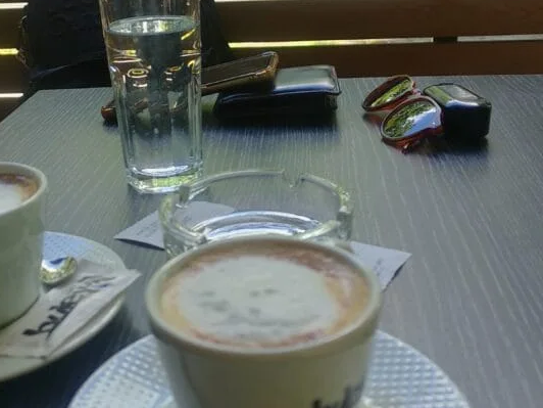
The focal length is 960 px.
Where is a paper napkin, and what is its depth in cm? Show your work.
Pixel: (203, 211)
Edges: (119, 232), (404, 262)
Size in pixels = √((404 − 119)² + (262 − 232)²) = 287 px
Physical size ≈ 15.9 cm
Distance = focal length × physical size ÷ size in pixels = 960 × 15.9 ÷ 287 = 53.2 cm
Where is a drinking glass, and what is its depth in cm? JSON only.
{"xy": [155, 77], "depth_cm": 68.8}
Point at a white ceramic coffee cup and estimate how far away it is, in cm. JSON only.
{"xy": [266, 390], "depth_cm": 31.5}
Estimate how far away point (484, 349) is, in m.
0.43
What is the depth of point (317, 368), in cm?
31.5
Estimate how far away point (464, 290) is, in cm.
48.4
